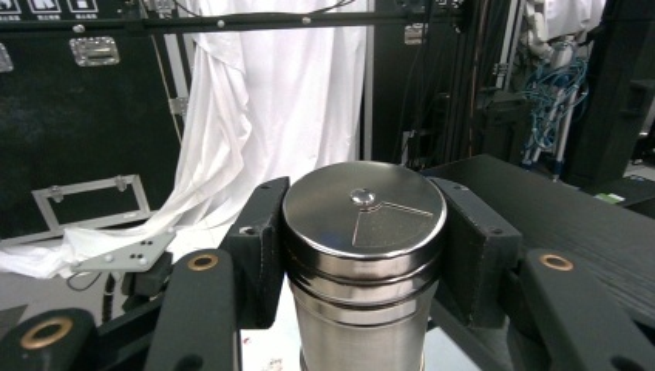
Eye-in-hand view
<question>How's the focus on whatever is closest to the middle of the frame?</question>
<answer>It's reasonably sharp, though the image is a bit soft and low-res overall.</answer>
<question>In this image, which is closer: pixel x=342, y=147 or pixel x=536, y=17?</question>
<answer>pixel x=342, y=147</answer>
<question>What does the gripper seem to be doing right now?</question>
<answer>It's gripping a shiny metal container by its top, likely to pick it up or move it.</answer>
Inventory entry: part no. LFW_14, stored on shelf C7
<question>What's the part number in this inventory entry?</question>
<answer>LFW_14</answer>
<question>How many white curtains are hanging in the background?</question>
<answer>Just one</answer>
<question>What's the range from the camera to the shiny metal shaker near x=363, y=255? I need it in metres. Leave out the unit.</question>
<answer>0.07</answer>
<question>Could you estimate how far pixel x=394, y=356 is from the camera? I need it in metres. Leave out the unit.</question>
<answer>0.08</answer>
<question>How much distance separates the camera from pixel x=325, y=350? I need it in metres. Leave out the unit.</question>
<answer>0.08</answer>
